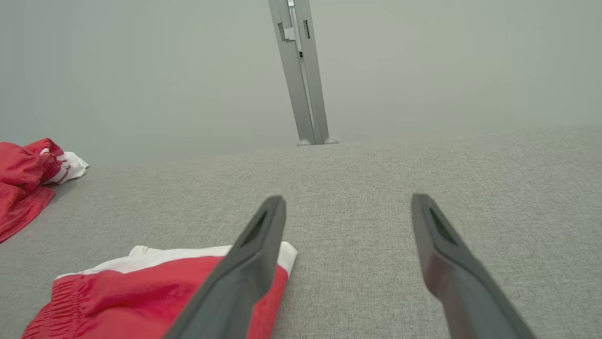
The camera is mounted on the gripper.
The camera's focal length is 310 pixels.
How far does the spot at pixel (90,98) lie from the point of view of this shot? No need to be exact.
836 mm
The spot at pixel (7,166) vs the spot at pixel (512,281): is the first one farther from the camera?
yes
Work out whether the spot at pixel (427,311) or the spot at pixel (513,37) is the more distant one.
the spot at pixel (513,37)
